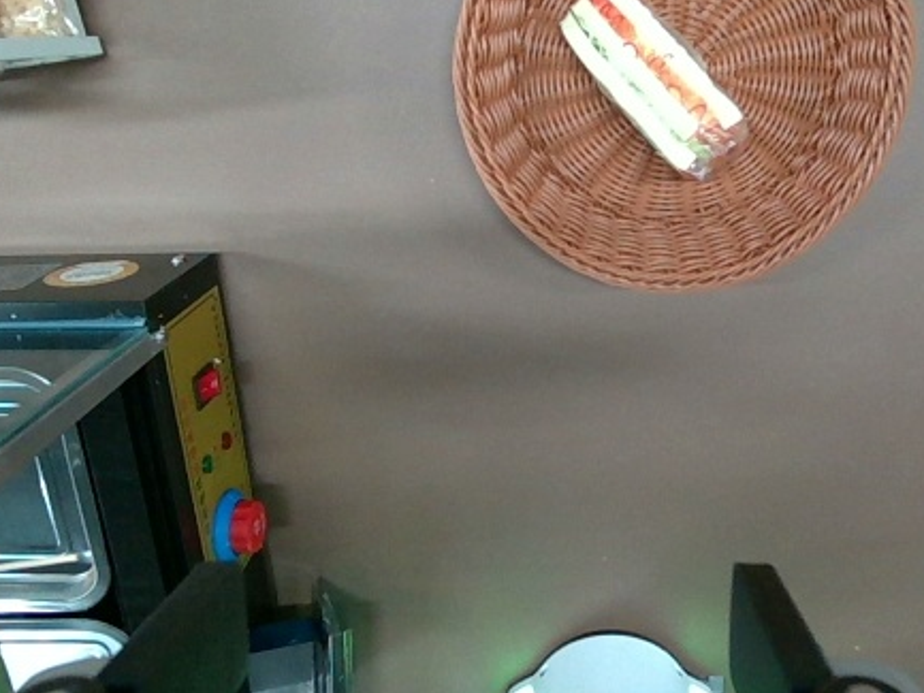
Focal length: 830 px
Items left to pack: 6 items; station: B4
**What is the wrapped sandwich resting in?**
The sandwich is in a round woven basket.

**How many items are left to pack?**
6 items

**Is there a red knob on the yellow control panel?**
Yes, there is.

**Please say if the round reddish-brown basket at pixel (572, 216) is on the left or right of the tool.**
Right

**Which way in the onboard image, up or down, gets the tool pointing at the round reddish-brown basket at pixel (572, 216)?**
Up

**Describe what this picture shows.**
A grey surface seen from above holds a wrapped sandwich in a round woven basket and a small black oven with its glass door open, with dark gripper fingers at the bottom edge.

